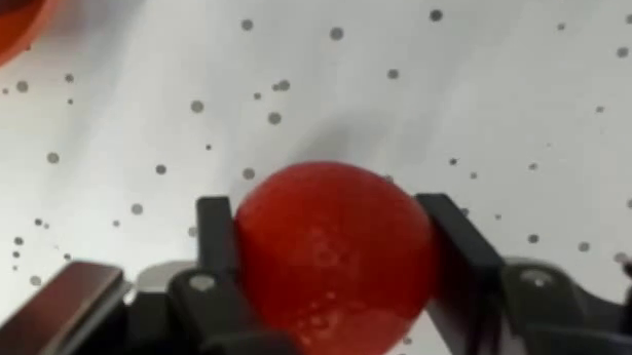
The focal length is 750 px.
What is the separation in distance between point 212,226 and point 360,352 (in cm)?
3.8

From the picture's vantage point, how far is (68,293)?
115 mm

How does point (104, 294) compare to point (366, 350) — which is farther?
point (366, 350)

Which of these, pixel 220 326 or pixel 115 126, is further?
pixel 115 126

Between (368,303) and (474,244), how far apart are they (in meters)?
0.023

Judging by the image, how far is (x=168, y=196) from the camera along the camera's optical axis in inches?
7.73

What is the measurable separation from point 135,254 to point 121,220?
0.036 feet

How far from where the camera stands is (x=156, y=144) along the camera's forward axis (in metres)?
0.191

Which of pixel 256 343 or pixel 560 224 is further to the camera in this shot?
pixel 560 224

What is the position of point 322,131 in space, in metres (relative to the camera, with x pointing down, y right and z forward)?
(-0.012, 0.001, 0.191)

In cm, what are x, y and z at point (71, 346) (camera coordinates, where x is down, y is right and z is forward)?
(2.4, -3.4, 10.3)

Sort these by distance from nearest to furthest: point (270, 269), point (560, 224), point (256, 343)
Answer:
point (256, 343) < point (270, 269) < point (560, 224)

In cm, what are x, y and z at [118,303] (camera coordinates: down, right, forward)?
(2.0, -3.1, 11.6)

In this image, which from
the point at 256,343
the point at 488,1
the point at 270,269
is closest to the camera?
the point at 256,343

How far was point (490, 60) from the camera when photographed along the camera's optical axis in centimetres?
18.7

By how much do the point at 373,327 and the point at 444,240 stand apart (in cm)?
2.3

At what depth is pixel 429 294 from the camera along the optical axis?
15.7cm

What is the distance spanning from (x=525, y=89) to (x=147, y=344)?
11.7 centimetres

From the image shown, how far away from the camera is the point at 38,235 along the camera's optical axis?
0.652 ft

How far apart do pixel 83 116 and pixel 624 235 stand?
5.56 inches

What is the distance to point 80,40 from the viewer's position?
0.180 m

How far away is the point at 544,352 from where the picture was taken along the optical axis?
4.12 inches

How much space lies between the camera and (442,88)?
189 millimetres
